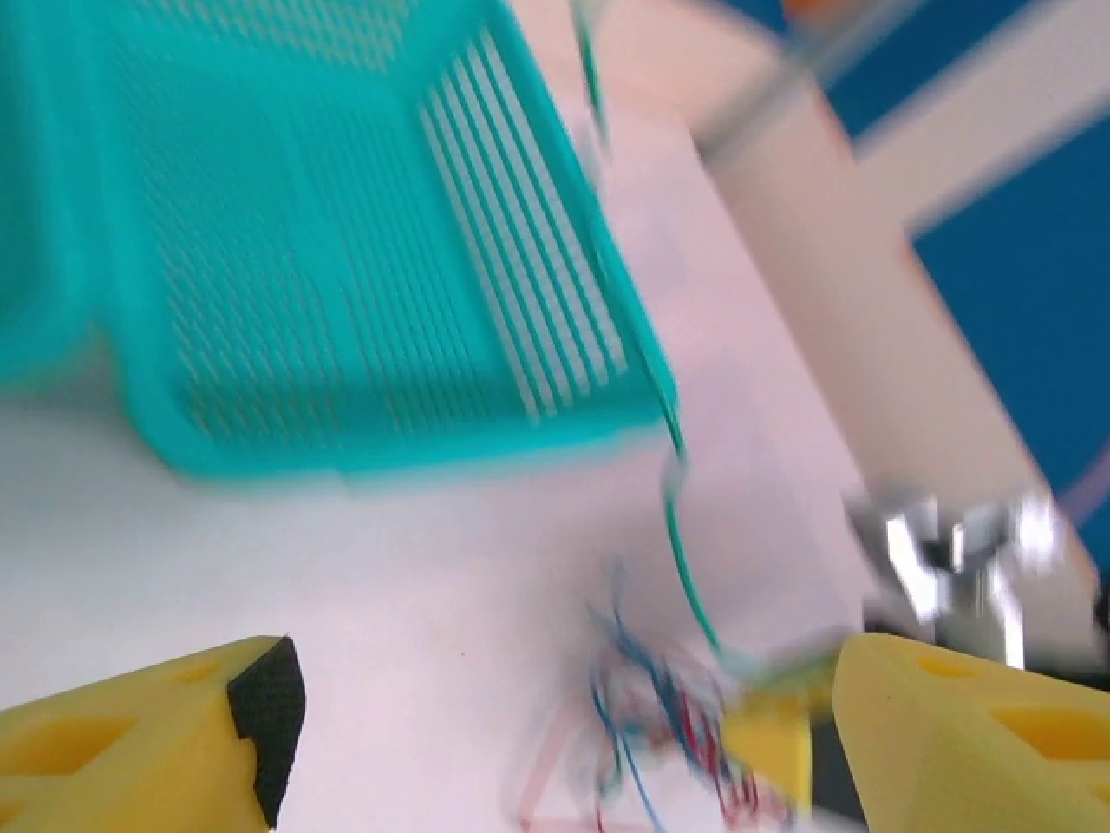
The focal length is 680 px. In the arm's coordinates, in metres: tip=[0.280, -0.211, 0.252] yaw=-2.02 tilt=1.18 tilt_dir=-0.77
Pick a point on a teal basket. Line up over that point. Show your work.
Teal basket: pixel (318, 209)
Where the gripper would land: (180, 814)
Error right in the picture: about -0.019 m, ignoring height (the point only appears right of the landing spot because of the viewpoint)
Error up in the picture: about 0.316 m
Picture right, in the arm's axes = (cos(yaw), sin(yaw)) = (cos(-2.02), sin(-2.02)) = (-0.434, -0.901)
Picture up, in the arm's axes = (-sin(yaw), cos(yaw)) = (0.901, -0.434)
Move = error right * picture right + error up * picture up = -0.019 * (-0.434, -0.901) + 0.316 * (0.901, -0.434) = (0.293, -0.120) m
Goal = tip + move = (0.280, -0.211) + (0.293, -0.120) = (0.573, -0.331) m
Length of the move = sqrt(0.293^2 + (-0.120)^2) = 0.317 m
Lined up to begin with (within 0.02 m)? 0.317 >= 0.02, so no
